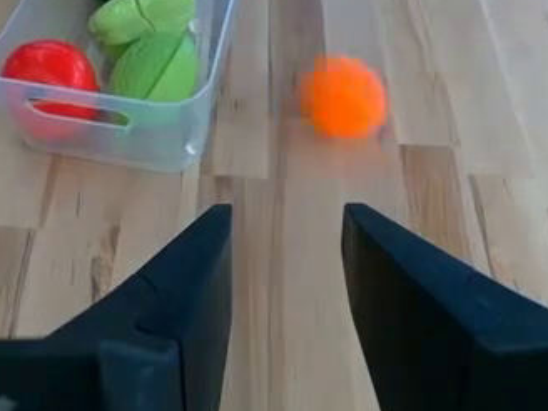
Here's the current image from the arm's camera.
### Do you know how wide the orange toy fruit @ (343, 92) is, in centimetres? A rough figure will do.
About 5 cm.

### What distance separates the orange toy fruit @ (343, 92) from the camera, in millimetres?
343 mm from the camera.

